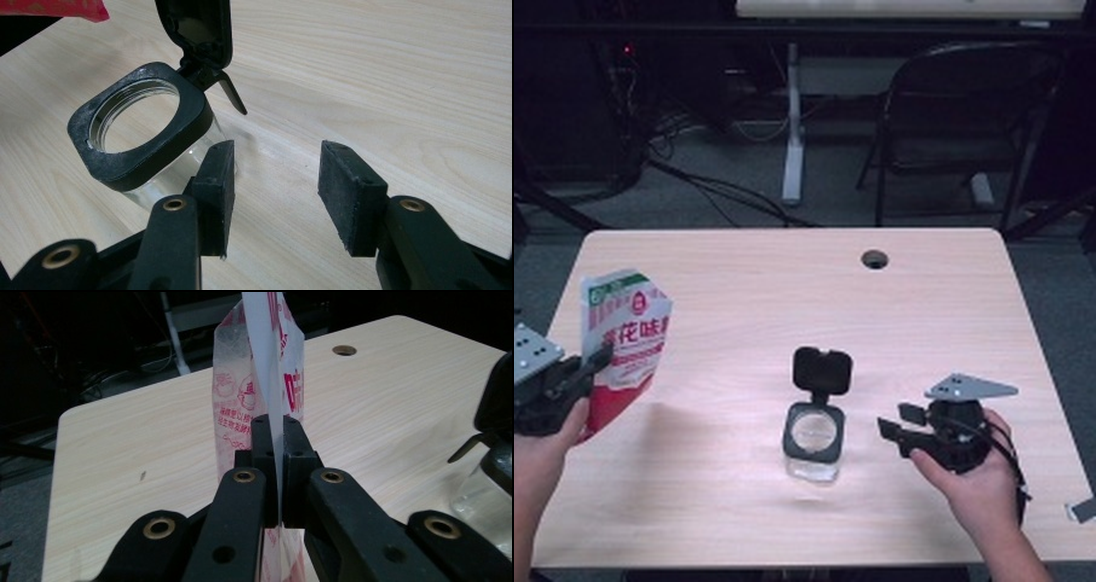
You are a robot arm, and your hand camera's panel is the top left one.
| camera-to-point at [116, 157] distance | 5.3 in |
| camera-to-jar at [144, 129] distance | 10.2 in |
| camera-to-point at [235, 67] distance | 11.3 in |
| camera-to-point at [179, 77] distance | 6.4 in |
